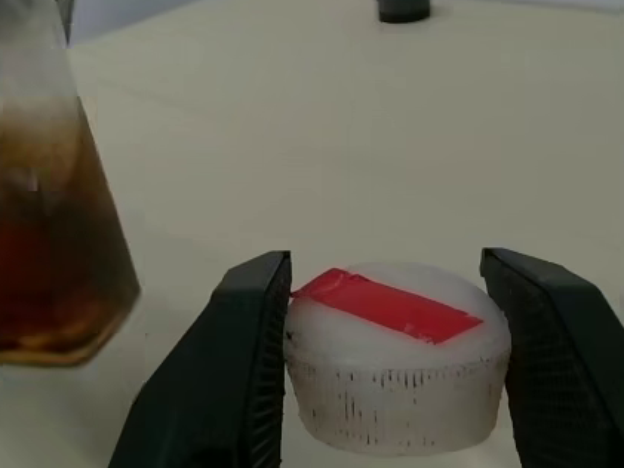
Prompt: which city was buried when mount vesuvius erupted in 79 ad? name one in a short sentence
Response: pompeii was buried by the eruption of vesuvius in 79 ad.

Prompt: Along the viewing direction, how far away is the point at (455, 362), in centimetres?
Response: About 7.7 cm.

Prompt: How far back from the lens is the point at (448, 376), in centimetres?
Response: About 7.7 cm.

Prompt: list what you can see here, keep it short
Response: white cap-like object with red strip, black gripper fingers, clear container of brown liquid, small dark object, pale surface

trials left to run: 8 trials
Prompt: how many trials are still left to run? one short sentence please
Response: there are 8 trials left to run.

Prompt: Could you estimate how far the cap at (396, 362) is from the camera, in centimetres?
Response: About 7.7 cm.

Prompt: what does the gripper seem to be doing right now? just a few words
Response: gripping a white cap-like object

Prompt: How far does the point at (322, 368) lie from the point of view of this shot, in centimetres?
Response: About 8.1 cm.

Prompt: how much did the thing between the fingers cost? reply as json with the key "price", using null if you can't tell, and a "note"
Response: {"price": null, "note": "can't tell the price from a photo"}

